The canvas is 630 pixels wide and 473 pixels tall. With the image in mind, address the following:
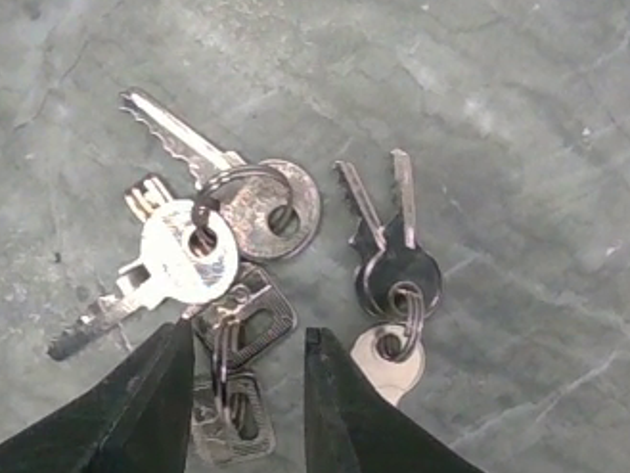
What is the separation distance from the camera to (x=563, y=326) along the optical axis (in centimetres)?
16.3

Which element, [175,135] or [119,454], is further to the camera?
[175,135]

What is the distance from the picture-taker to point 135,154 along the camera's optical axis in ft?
0.524

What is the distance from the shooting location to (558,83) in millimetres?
159

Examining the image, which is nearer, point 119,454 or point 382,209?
point 119,454

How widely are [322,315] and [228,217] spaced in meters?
0.026

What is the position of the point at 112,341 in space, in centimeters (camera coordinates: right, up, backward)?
(-4.0, -2.1, -16.3)

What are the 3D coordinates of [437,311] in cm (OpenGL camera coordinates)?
(2.4, -1.5, -16.3)

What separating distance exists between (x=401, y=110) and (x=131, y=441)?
0.297ft

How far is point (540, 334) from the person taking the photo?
16.3 cm

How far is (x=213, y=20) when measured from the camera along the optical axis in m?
0.157

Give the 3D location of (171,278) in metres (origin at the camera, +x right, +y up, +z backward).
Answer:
(-0.028, -0.008, -0.161)

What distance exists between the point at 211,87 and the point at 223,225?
1.04 inches

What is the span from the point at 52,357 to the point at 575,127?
0.364ft

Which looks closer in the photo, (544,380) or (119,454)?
(119,454)

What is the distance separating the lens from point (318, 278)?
0.162m

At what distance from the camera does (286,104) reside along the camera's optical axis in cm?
15.9

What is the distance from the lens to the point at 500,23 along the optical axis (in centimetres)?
15.8

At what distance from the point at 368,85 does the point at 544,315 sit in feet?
0.183

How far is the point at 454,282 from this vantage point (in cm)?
16.2

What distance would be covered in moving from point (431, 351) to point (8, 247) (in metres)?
0.086
